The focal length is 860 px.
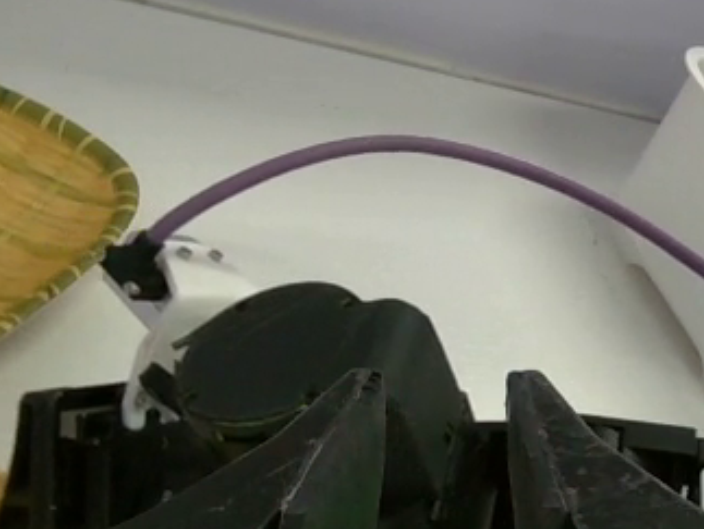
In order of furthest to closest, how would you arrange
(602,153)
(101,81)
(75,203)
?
(602,153) → (101,81) → (75,203)

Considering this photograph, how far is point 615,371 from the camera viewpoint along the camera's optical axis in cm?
60.6

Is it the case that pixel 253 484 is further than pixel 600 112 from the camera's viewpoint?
No

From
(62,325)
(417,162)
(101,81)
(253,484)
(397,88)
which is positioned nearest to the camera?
(253,484)

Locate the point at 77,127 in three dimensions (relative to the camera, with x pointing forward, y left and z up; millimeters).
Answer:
(539, 162, 82)

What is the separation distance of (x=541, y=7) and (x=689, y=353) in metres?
0.35

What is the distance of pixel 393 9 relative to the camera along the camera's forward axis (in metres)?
0.77

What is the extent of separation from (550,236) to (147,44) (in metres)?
0.34

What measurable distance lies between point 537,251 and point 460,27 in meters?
0.24

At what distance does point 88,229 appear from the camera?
50.7 cm

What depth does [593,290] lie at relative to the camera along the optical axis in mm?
656

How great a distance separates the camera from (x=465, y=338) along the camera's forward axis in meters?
0.58

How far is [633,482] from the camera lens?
3.46 inches

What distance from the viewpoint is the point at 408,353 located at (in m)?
0.23

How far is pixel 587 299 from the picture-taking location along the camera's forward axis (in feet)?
2.12

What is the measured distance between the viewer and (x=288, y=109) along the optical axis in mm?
673

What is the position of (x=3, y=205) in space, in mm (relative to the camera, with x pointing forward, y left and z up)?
(516, 195, 33)

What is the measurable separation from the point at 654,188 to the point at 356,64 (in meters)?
0.28

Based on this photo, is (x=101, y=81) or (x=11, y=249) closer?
(x=11, y=249)

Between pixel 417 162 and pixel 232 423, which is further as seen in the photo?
pixel 417 162

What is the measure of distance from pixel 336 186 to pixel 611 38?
360mm

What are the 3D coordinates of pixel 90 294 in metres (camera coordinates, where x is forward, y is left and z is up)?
(0.505, 0.145, -0.018)

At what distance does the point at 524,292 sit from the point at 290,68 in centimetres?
26.4
